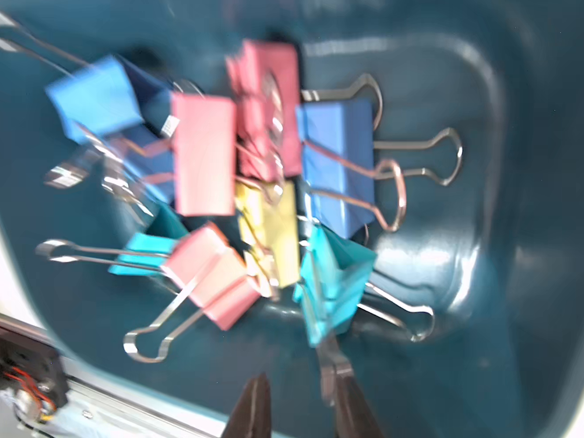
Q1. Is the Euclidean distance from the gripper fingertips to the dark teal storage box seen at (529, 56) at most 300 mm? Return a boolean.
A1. True

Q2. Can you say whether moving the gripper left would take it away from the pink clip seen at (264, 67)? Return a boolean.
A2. False

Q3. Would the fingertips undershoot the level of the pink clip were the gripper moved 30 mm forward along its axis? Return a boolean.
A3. True

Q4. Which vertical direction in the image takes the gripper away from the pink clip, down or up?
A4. Down

